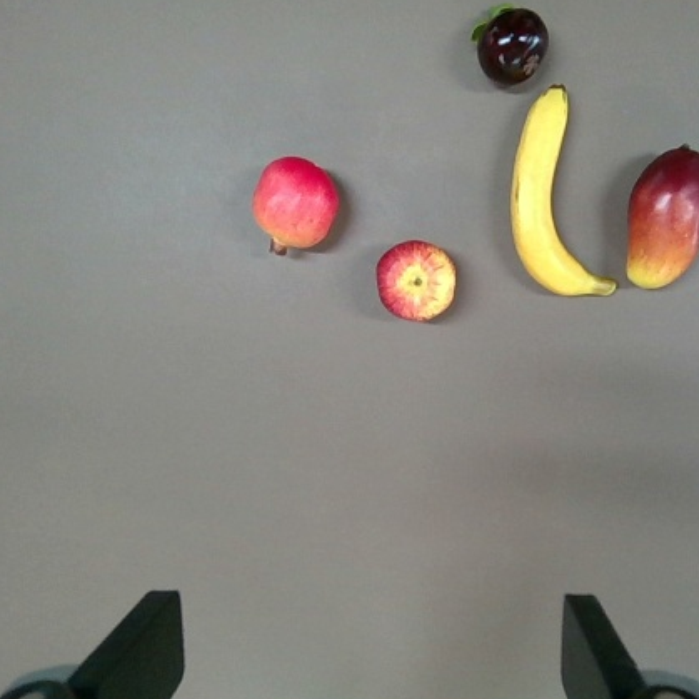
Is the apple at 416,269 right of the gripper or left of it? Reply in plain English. In this image, the apple at 416,269 sits on the gripper's right.
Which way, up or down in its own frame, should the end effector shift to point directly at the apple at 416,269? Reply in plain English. In the end effector's frame, the vertical direction toward the apple at 416,269 is up.
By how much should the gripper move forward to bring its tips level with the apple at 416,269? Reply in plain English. The gripper's remaining advance to be level with the apple at 416,269 is 16.5 inches.
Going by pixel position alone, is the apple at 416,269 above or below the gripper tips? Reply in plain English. In the photo, the apple at 416,269 is above the gripper tips.
